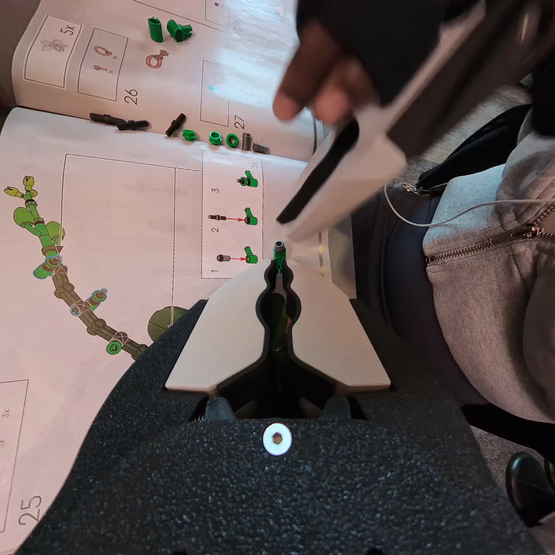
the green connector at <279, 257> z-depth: 13.2 centimeters.
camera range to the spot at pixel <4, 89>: 11.7 centimeters.
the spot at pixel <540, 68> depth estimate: 10.6 centimeters.
